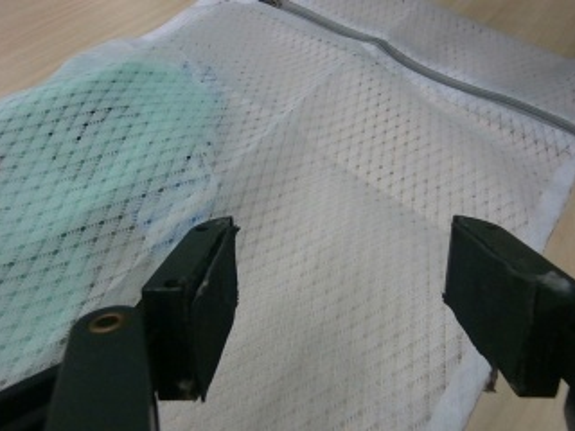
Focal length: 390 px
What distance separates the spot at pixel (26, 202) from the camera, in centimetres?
Roughly 18.1 cm from the viewpoint.
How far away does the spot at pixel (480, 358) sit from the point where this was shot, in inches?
It's roughly 6.2 in from the lens.
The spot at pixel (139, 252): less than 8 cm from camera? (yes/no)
No.
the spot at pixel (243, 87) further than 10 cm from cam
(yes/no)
Yes.
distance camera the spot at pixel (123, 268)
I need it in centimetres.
I'd say 17.6 cm.
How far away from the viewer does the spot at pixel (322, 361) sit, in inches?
Looks like 6.2 in.
